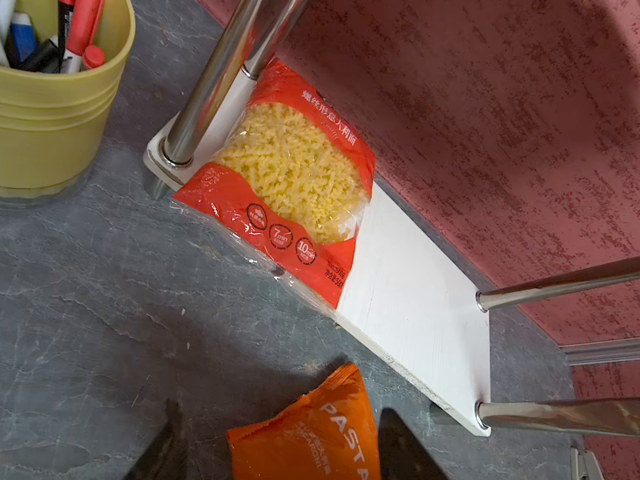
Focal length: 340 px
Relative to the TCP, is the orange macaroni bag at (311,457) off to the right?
yes
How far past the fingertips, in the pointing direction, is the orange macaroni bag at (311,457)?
The orange macaroni bag at (311,457) is 4.2 inches ahead.
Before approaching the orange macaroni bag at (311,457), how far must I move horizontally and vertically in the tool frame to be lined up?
The in-plane displacement from the gripper axis to the orange macaroni bag at (311,457) amounts to 1.0 inches right and 7.2 inches down.
